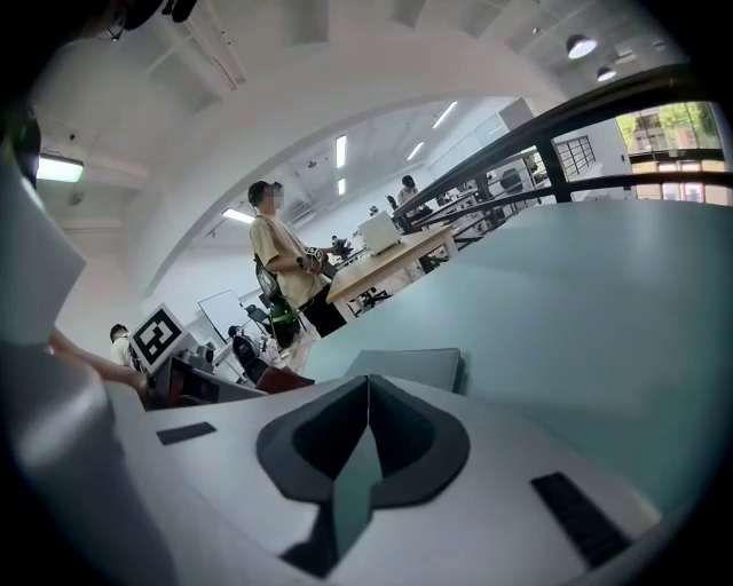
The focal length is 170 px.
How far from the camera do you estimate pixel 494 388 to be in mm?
117

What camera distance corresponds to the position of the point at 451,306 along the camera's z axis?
0.849ft

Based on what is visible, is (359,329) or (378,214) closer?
(359,329)

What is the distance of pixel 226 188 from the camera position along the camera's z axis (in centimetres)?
133.5

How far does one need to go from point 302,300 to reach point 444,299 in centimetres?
106.3

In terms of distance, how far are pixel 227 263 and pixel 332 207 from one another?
358.6 centimetres

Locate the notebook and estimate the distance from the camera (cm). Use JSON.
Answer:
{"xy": [407, 370], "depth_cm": 17.7}

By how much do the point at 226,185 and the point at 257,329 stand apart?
3300 mm

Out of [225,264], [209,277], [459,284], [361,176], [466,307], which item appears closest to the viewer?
[466,307]

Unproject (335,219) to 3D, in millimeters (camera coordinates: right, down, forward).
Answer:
(-1128, -2315, 5245)

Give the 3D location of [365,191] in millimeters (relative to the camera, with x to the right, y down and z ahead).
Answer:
(-137, -3242, 5162)

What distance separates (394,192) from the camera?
5.25 meters

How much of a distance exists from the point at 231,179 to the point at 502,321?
2308 mm

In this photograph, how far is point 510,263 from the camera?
0.26 meters

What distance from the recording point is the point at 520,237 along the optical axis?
310 mm

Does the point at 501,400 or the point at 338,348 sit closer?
the point at 501,400

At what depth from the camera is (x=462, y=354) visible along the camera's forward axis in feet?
0.56

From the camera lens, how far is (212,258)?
349.9 cm
